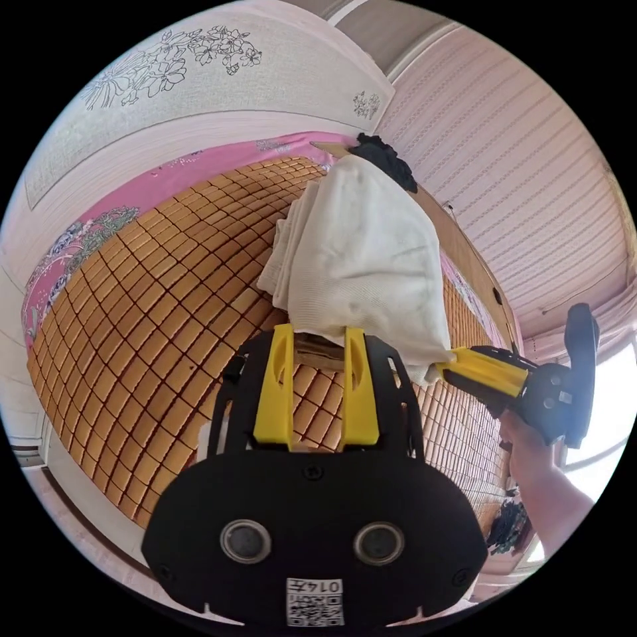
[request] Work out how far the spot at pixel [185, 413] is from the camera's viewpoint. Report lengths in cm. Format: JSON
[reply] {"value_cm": 15.5}
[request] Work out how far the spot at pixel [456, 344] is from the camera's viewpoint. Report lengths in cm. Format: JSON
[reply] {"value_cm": 41.9}
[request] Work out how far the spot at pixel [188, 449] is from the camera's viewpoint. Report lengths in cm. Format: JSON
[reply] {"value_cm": 14.2}
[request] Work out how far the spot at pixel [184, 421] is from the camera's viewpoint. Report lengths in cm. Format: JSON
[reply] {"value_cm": 15.2}
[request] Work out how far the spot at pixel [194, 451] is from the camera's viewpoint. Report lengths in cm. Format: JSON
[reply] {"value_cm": 14.4}
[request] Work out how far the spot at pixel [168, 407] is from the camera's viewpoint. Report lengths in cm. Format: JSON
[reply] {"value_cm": 14.9}
